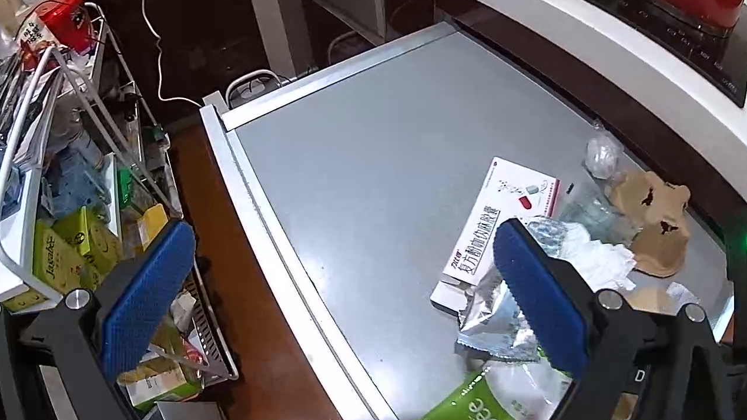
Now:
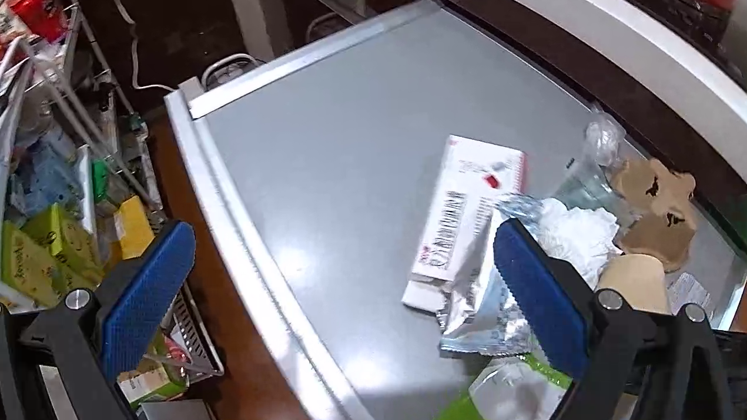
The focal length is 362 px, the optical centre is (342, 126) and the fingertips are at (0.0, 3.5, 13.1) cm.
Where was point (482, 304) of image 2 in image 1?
[498, 308]
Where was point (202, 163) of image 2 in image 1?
[235, 172]
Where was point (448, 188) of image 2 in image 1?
[485, 204]
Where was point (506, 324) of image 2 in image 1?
[517, 332]
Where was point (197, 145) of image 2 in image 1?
[230, 155]
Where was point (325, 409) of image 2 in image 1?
[345, 394]
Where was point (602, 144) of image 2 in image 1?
[599, 159]
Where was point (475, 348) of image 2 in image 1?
[486, 348]
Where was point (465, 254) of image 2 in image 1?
[490, 263]
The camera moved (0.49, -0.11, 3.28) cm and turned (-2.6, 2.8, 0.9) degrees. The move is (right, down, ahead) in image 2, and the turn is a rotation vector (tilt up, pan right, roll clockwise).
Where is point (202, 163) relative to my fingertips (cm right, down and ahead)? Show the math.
In image 1: (235, 172)
Lens distortion: too large to triangulate
Estimated depth ≈ 30.8 cm
Right of the camera ≈ -12.7 cm
Down from the camera ≈ 3.3 cm
Offset = (right, down, depth) − fingertips = (-12.7, 3.3, 30.8) − (0.0, 3.5, 13.1) = (-12.7, -0.2, 17.7) cm
If I closed now, would that point be between the fingertips? no
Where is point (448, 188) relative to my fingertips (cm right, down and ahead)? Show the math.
In image 1: (485, 204)
Lens distortion: too large to triangulate
Estimated depth ≈ 26.3 cm
Right of the camera ≈ 8.0 cm
Down from the camera ≈ 4.7 cm
Offset = (right, down, depth) − fingertips = (8.0, 4.7, 26.3) − (0.0, 3.5, 13.1) = (8.0, 1.2, 13.2) cm
If I closed now, would that point be between the fingertips? no
